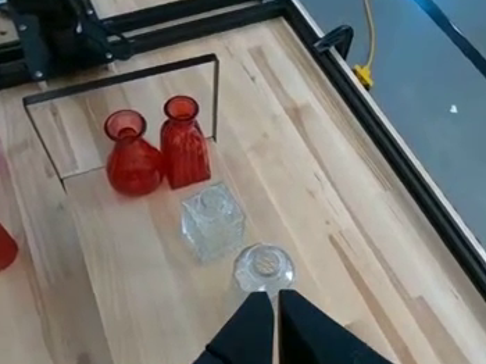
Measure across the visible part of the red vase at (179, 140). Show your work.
Actual size: about 4.8 cm
Opposite edges: (161, 145), (203, 135)
Size in the image = sqrt((203 - 161)^2 + (145 - 135)^2) = 43 px
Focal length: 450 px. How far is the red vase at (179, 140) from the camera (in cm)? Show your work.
Depth = focal length * actual size / size in the image = 450 * 4.8 / 43 = 50.2 cm
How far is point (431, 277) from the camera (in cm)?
57.0
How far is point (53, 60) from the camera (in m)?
0.68
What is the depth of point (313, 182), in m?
0.62
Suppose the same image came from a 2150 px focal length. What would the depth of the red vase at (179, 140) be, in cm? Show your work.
Depth = focal length * actual size / size in the image = 2150 * 4.8 / 43 = 240.0 cm
